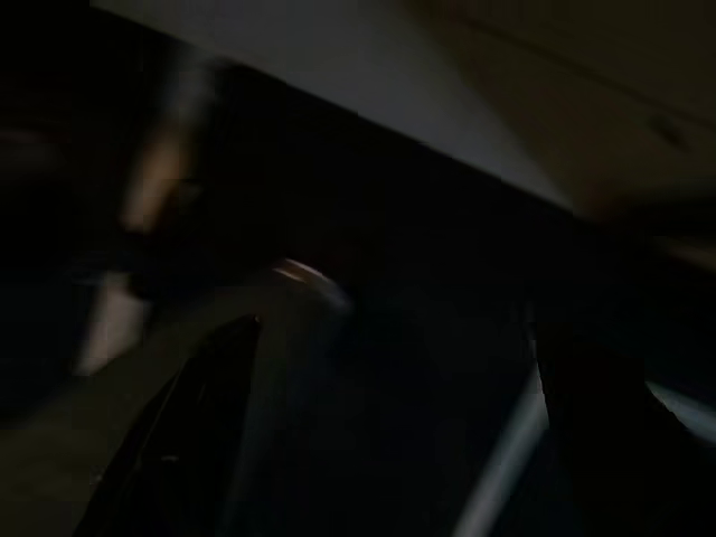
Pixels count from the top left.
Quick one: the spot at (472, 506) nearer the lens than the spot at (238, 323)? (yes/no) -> No.
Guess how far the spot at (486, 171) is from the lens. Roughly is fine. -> 639 mm.
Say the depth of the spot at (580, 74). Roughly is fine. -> 625 mm.
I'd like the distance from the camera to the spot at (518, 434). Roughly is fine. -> 670 mm.
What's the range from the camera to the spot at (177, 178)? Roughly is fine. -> 663 mm.
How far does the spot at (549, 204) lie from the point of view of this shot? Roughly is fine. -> 640 mm.
